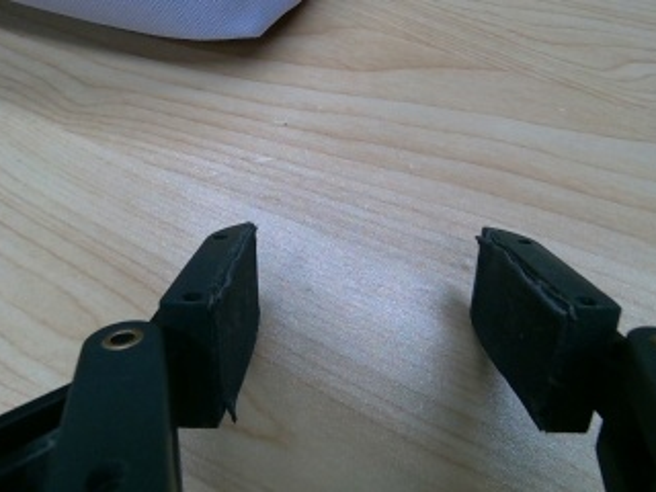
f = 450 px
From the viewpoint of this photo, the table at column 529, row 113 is 14.1 cm away.
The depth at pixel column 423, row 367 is 10.2 cm.
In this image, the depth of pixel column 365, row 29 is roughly 16.1 cm.
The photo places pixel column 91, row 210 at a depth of 12.2 cm.
